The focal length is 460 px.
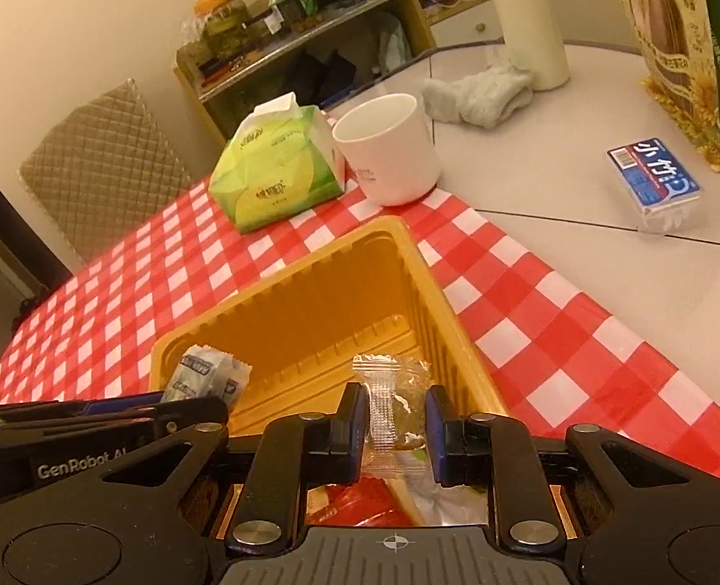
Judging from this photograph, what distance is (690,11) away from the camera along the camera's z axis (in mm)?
233

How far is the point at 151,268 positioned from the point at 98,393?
19.9 cm

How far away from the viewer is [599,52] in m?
0.504

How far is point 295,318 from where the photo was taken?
346 mm

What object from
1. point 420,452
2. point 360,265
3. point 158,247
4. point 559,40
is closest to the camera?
point 420,452

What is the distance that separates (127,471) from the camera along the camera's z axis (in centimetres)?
7.4

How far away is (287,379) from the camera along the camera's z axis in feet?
1.167

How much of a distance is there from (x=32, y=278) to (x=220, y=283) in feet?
10.614

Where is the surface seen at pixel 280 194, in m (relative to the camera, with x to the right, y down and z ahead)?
(-0.084, -0.103, 0.485)

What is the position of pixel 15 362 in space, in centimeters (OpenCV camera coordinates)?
(-58.8, 12.0, 64.1)

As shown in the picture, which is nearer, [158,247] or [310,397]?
[310,397]

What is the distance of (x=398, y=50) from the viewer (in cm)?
119.8

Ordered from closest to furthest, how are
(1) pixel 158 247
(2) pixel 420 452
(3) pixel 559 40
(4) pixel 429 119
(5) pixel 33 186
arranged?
(2) pixel 420 452
(3) pixel 559 40
(4) pixel 429 119
(1) pixel 158 247
(5) pixel 33 186

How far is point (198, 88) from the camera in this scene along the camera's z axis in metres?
1.043

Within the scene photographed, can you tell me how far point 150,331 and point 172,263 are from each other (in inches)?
4.41

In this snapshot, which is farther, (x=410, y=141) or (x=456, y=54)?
(x=456, y=54)

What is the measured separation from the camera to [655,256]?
0.285 m

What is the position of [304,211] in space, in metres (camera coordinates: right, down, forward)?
(-0.062, -0.089, 0.512)

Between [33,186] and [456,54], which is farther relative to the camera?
[33,186]

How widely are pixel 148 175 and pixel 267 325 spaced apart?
107.0cm

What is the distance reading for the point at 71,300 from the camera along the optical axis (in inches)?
26.29

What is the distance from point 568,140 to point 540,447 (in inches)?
15.93

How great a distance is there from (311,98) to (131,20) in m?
0.619
